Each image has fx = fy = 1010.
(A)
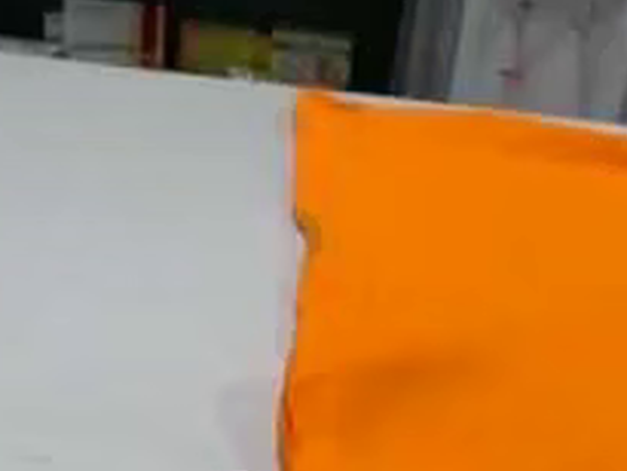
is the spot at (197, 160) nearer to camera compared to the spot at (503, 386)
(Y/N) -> N
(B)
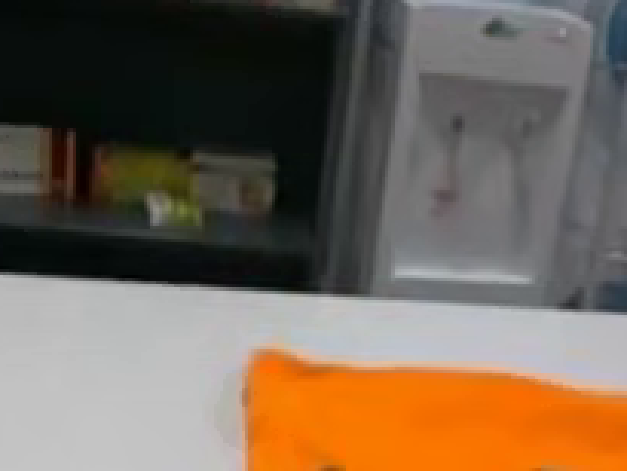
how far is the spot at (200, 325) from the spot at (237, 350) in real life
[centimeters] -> 3.1
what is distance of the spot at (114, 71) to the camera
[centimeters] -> 180.5
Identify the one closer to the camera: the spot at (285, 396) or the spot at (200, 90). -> spot at (285, 396)
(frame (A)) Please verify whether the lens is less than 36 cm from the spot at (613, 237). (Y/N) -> N
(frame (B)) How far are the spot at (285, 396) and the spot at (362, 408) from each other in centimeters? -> 3.4
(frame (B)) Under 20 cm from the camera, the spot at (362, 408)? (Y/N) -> N
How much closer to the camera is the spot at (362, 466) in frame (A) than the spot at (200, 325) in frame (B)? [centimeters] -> 22.0
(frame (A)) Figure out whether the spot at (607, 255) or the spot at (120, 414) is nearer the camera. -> spot at (120, 414)
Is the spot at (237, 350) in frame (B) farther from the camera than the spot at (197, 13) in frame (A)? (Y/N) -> N
